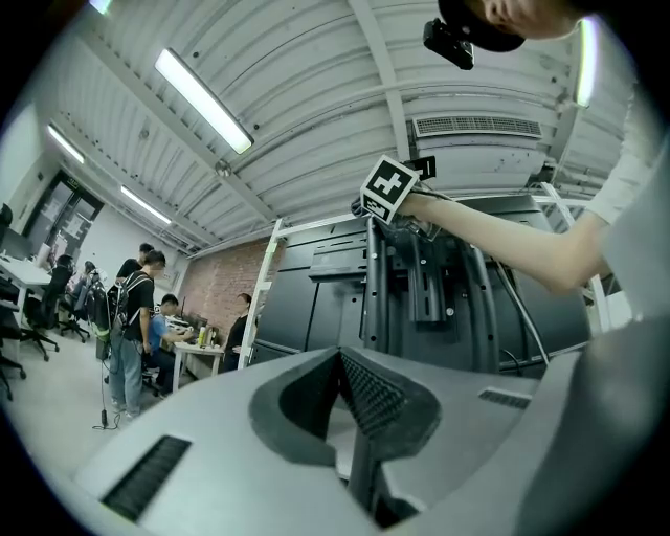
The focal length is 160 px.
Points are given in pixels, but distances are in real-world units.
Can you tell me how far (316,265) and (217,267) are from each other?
332.7 centimetres

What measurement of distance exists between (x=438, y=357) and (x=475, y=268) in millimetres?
202

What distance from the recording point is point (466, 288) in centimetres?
26.1

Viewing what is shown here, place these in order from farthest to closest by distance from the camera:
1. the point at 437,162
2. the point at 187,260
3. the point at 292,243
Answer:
the point at 187,260 → the point at 437,162 → the point at 292,243

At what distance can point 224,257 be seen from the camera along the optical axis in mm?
2856

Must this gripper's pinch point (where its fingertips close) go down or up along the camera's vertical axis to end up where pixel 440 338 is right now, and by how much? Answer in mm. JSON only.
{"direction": "down", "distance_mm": 101}

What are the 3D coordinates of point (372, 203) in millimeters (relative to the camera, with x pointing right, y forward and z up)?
(59, 240, 106)

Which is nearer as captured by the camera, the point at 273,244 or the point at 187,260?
the point at 273,244

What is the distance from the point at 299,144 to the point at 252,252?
174.3cm

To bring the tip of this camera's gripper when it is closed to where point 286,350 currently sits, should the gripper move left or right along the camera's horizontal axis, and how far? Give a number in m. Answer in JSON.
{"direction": "left", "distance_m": 0.174}

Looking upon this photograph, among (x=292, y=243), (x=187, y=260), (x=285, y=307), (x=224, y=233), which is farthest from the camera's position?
(x=187, y=260)

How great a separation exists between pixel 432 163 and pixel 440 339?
0.623 meters

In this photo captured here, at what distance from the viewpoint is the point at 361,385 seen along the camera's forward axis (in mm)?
80

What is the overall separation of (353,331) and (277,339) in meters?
0.300

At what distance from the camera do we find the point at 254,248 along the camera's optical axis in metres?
2.424

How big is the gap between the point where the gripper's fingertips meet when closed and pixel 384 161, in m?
0.243

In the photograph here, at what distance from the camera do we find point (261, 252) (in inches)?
90.00

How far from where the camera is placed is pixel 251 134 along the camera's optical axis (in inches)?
49.42

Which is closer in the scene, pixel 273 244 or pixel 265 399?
pixel 265 399

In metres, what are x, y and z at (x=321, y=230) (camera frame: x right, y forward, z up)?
(-0.064, 0.742, 0.186)

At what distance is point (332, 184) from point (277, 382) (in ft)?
6.898

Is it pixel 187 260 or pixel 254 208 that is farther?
pixel 187 260

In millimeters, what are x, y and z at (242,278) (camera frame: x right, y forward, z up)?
(-1431, 2231, -144)

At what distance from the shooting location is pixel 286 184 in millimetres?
1904

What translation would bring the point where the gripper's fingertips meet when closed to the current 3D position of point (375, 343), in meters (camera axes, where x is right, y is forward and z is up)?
(0.067, 0.166, -0.086)

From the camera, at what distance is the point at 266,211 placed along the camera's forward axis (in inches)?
90.67

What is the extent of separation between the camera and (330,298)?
1.680ft
